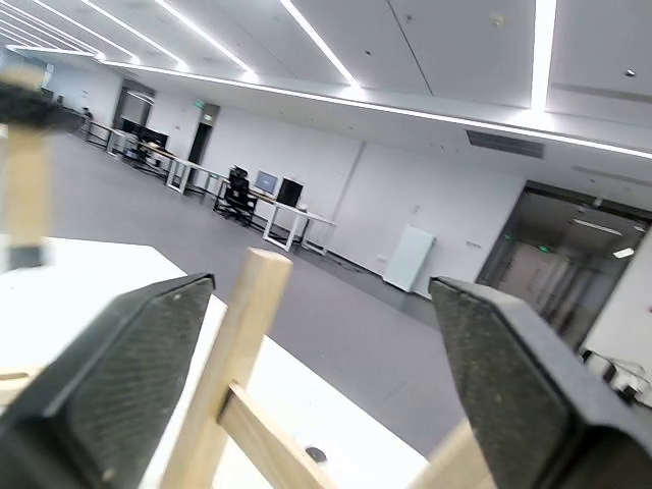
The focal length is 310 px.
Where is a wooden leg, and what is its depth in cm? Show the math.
Position in the image: (255, 303)
Endpoints: (205, 365), (247, 381)
Size in the image = sqrt((247 - 205)^2 + (381 - 365)^2) = 45 px
Physical size: about 3.4 cm
Depth = focal length * physical size / size in the image = 310 * 3.4 / 45 = 23.4 cm
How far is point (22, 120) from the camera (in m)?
0.205
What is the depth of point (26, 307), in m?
0.411
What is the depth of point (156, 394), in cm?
6.9
